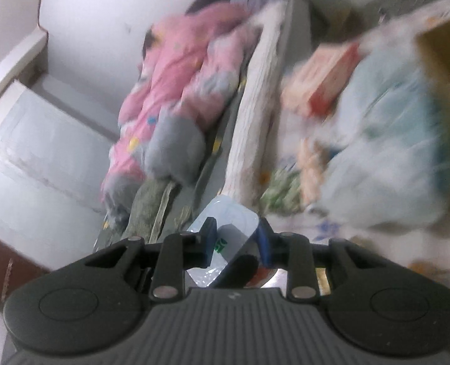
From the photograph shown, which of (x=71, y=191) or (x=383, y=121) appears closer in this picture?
(x=383, y=121)

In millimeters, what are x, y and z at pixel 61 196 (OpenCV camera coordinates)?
(-1904, 177, 2249)

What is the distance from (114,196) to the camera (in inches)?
37.57

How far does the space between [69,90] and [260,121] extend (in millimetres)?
4012

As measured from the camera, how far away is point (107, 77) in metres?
2.792

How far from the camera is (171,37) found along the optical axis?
1264mm

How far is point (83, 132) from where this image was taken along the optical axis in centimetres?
259.9

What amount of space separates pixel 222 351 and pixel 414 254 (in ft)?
0.899

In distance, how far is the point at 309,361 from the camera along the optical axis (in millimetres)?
36

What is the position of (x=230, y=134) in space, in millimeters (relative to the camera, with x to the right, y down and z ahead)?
(15, -131, 622)

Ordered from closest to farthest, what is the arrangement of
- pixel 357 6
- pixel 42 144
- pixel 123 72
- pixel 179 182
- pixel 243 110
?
pixel 243 110
pixel 179 182
pixel 357 6
pixel 42 144
pixel 123 72

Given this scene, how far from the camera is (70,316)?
0.142 feet

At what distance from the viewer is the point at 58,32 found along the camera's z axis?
81.98 inches

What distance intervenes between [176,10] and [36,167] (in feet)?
7.554

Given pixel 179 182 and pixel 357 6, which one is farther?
pixel 357 6

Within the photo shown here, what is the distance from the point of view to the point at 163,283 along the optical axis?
0.205 feet

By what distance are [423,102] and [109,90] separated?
3.714 meters
